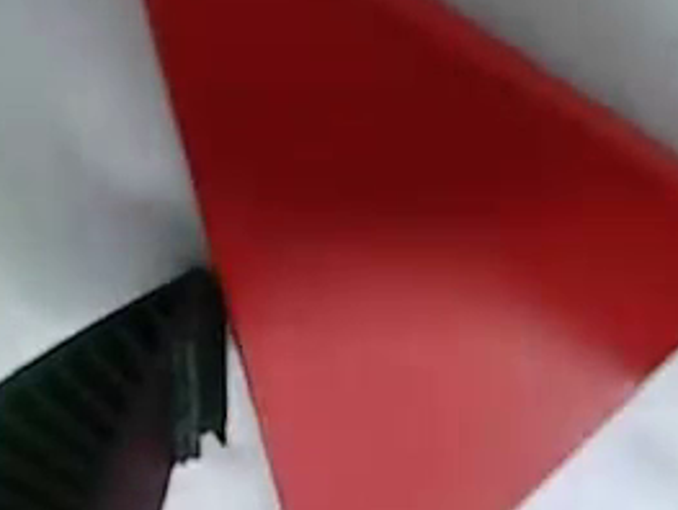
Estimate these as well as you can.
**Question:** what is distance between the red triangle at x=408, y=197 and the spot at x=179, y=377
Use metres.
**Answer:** ~0.029 m

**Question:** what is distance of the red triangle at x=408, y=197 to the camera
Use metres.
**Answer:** ~0.109 m

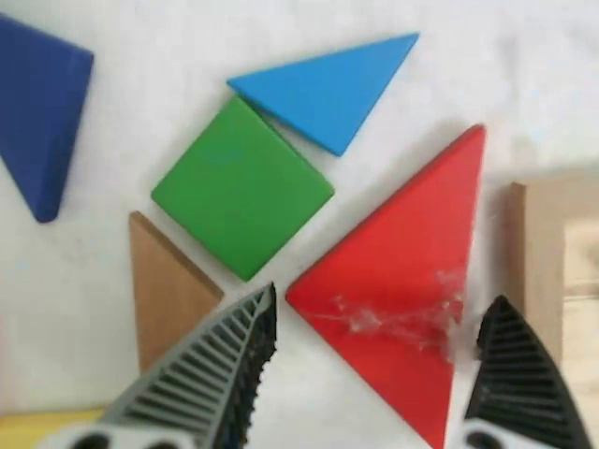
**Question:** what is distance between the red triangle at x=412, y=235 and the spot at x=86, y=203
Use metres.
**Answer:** ~0.094 m

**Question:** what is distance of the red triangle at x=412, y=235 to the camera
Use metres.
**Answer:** ~0.117 m

